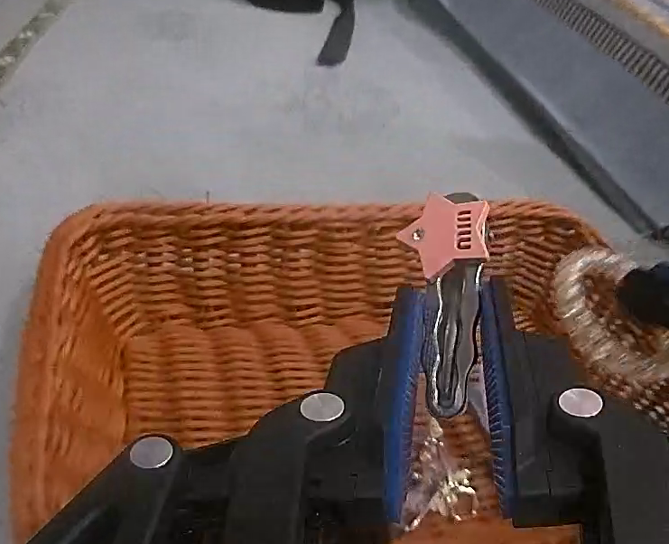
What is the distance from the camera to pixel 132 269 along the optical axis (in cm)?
26.5

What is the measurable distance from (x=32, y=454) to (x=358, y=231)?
0.19 metres

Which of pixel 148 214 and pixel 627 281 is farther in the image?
pixel 148 214

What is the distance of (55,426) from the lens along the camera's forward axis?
0.18m

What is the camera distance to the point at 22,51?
1.736 feet

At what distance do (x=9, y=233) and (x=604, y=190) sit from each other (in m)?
0.53

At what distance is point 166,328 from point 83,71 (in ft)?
1.21

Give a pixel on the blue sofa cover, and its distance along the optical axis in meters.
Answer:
(238, 152), 0.440 meters

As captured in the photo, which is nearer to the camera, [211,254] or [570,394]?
[570,394]

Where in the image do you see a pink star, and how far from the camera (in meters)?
[446, 238], 0.132 meters

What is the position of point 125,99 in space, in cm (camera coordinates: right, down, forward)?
(-20.1, -14.8, 47.7)

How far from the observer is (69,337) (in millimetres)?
212

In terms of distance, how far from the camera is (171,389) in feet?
0.81

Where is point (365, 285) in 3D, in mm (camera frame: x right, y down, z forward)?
(16, 7, 297)

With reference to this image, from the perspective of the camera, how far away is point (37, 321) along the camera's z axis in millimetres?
199

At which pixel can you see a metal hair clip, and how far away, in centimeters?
(450,351), 12.2 centimeters

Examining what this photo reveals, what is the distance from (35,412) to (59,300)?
54 millimetres

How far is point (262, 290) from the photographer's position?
28.6 centimetres

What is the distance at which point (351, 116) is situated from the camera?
0.52 metres

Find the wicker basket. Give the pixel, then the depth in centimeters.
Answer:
[112,342], 25.6 centimeters

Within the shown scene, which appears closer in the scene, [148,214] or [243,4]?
[148,214]
